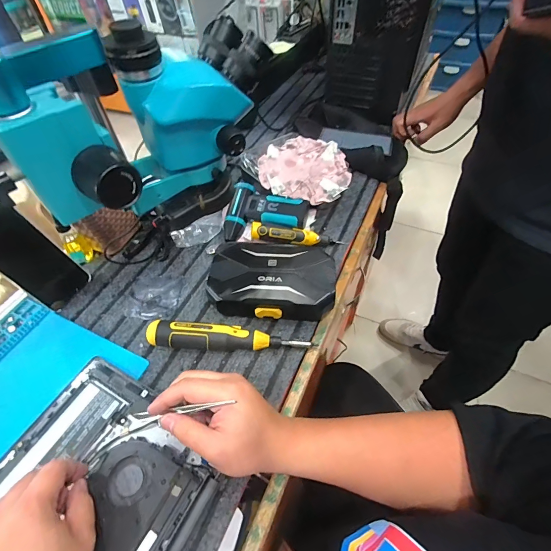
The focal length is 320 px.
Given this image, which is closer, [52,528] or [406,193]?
[52,528]

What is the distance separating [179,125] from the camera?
34.1 cm

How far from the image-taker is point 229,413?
31.4 centimetres

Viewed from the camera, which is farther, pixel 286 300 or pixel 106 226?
pixel 106 226

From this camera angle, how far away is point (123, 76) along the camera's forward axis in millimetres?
318

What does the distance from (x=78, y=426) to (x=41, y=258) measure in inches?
10.11

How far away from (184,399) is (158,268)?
0.286 m

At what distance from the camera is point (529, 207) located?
20.01 inches

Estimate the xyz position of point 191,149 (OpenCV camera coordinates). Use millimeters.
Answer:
(-99, -147, 377)

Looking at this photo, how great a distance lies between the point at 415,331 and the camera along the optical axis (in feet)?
3.889

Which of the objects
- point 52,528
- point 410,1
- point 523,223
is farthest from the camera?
point 410,1

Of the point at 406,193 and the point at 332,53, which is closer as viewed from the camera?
the point at 332,53

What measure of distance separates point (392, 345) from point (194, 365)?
1005 millimetres

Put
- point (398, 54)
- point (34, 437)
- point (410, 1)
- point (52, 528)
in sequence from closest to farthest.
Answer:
point (52, 528) → point (34, 437) → point (410, 1) → point (398, 54)

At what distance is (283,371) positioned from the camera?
1.415ft

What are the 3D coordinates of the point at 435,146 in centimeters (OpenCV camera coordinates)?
(69.0, -55.7, 139.3)

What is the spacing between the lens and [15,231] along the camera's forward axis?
0.455 meters

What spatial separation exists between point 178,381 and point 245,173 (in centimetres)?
44.2

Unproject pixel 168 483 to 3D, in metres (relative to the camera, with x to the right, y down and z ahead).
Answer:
(-0.113, 0.220, 0.341)

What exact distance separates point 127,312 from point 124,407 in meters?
0.152

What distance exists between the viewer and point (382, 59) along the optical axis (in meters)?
0.691

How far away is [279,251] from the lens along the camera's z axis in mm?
508

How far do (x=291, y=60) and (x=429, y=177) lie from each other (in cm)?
101.6
